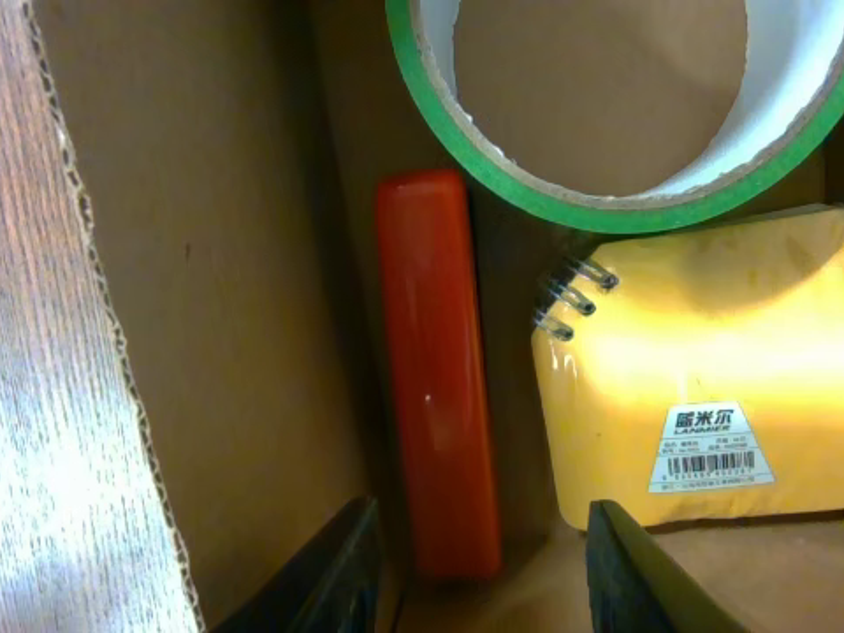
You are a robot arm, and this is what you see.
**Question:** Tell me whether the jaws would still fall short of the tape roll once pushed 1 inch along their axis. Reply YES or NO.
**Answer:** YES

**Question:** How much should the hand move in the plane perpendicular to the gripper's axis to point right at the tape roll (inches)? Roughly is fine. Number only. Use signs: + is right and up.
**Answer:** [2, 3]

